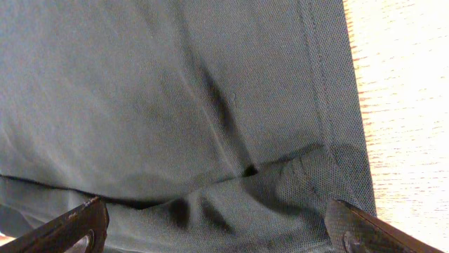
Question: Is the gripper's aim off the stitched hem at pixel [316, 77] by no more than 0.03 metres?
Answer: no

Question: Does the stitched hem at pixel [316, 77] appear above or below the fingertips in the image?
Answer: above

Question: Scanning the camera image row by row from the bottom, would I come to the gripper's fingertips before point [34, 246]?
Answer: no

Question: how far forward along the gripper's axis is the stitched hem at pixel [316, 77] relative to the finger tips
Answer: 4.4 centimetres

